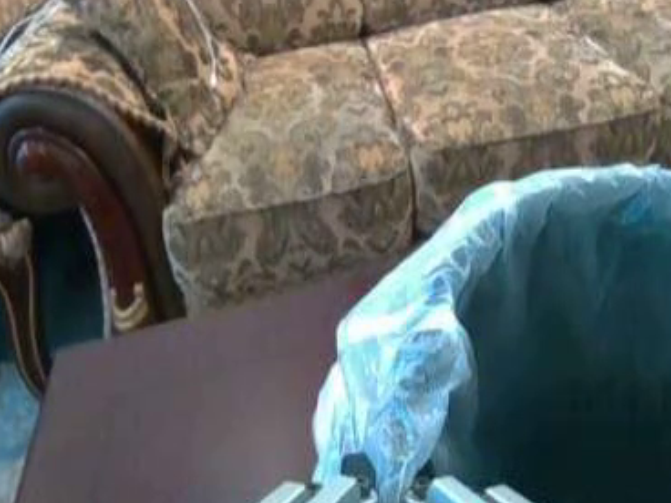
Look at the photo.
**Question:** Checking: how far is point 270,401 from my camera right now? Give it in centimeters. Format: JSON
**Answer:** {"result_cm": 74.4}

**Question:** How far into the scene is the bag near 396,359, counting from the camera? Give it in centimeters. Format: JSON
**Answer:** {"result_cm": 18.0}

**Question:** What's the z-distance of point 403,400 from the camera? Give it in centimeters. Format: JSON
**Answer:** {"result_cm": 17.4}

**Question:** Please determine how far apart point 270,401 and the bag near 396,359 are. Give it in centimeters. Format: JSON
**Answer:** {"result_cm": 58.4}

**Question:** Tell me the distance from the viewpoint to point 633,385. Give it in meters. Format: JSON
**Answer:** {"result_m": 0.249}

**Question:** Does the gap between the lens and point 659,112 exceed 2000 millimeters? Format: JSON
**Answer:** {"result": false}

